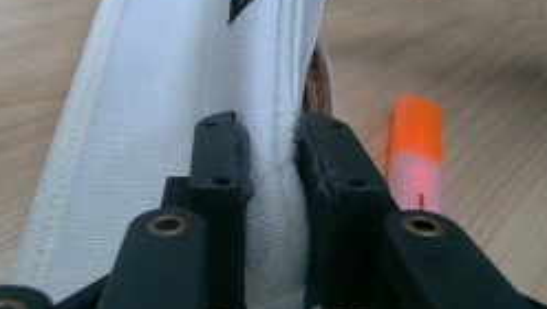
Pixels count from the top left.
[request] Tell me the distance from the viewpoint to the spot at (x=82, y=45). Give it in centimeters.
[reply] 22 centimeters.
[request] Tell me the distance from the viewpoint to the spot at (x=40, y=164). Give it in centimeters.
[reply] 18 centimeters.
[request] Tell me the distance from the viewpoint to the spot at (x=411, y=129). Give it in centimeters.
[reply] 24 centimeters.
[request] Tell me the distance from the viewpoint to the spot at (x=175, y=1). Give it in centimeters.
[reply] 23 centimeters.
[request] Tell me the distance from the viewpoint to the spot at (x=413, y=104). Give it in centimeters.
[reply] 25 centimeters.
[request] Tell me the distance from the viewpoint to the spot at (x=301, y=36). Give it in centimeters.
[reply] 14 centimeters.
